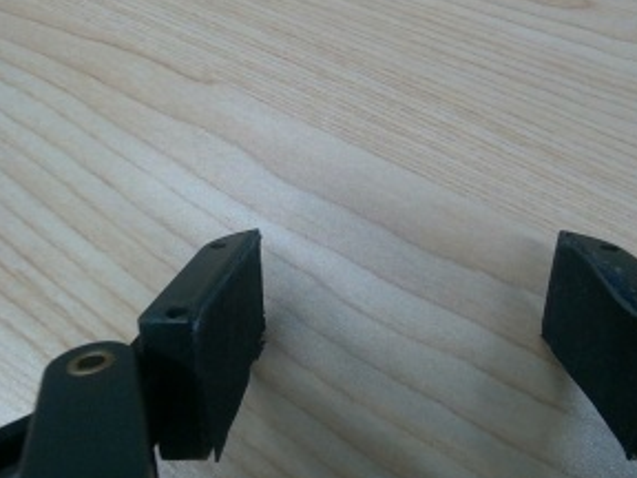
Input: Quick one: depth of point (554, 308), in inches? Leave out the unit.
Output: 3.6
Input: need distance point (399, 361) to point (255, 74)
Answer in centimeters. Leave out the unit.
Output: 9.7
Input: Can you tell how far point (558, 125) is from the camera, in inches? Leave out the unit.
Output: 5.2
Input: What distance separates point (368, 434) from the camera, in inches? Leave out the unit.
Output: 3.8
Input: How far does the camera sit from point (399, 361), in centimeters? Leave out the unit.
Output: 10.2
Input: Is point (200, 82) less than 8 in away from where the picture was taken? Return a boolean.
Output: True
